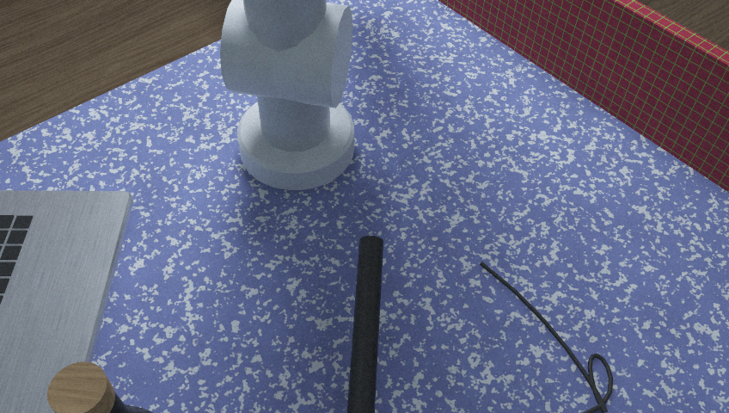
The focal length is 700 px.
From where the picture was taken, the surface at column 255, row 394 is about 60.9 centimetres away.
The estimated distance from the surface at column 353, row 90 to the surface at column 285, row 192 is 17.8 centimetres.
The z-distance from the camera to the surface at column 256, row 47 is 64.2 centimetres.
